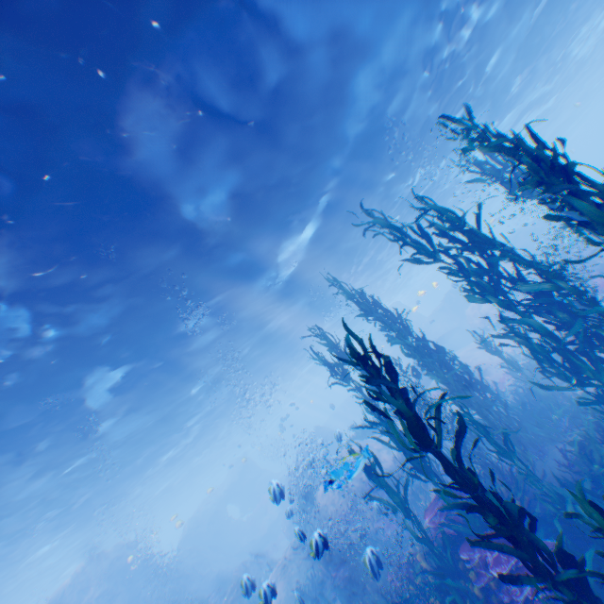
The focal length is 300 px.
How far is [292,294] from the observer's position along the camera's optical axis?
20.1m

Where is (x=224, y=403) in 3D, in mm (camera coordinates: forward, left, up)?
(27859, 7182, -9359)

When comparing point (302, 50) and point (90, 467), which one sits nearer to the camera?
point (302, 50)

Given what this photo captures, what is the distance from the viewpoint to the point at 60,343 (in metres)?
9.70

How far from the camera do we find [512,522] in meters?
3.50

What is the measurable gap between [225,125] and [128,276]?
5478 mm

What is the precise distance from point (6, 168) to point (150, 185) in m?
2.80

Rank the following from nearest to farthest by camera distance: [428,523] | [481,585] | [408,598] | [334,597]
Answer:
[481,585] → [408,598] → [428,523] → [334,597]

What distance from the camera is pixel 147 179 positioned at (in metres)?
7.79

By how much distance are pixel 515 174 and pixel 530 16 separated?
14.1 meters

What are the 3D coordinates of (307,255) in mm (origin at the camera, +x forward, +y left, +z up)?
(17344, -298, 2683)

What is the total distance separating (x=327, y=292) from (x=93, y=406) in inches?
674

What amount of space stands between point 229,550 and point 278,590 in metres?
20.1

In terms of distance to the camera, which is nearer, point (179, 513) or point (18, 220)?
point (18, 220)

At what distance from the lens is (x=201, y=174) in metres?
8.75

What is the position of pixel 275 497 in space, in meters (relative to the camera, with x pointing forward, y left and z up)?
(8.51, 0.76, -5.52)

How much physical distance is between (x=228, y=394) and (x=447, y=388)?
69.5ft

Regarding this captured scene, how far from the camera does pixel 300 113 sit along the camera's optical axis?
9625 millimetres

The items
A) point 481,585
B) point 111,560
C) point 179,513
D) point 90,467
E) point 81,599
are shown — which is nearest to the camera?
point 481,585

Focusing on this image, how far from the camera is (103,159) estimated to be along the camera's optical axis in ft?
22.2

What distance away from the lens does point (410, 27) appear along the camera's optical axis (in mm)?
10172

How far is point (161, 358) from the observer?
1460 cm

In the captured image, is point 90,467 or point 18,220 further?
point 90,467
